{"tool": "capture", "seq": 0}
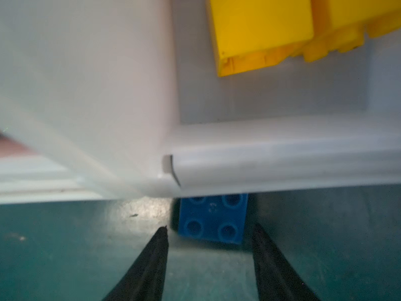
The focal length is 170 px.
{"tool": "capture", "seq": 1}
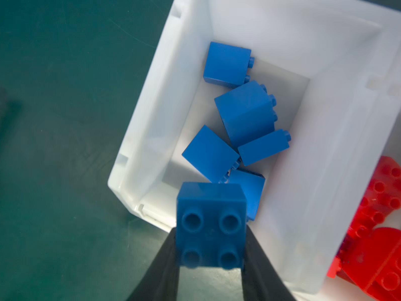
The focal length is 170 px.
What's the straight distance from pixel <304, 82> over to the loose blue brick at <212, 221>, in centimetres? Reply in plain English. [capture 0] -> approx 8 centimetres
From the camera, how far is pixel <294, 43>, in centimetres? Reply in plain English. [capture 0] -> About 6 centimetres from the camera.
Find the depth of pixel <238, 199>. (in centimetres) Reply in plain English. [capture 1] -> 7 centimetres or so.
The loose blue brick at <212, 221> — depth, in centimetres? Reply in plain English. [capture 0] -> About 9 centimetres from the camera.
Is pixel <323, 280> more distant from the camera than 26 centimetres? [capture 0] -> nope
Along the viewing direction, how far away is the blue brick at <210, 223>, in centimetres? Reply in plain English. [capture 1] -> Roughly 8 centimetres from the viewpoint.
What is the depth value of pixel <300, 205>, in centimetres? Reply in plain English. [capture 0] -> 10 centimetres from the camera.
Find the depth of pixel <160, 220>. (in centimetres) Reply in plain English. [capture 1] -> I'd estimate 14 centimetres.
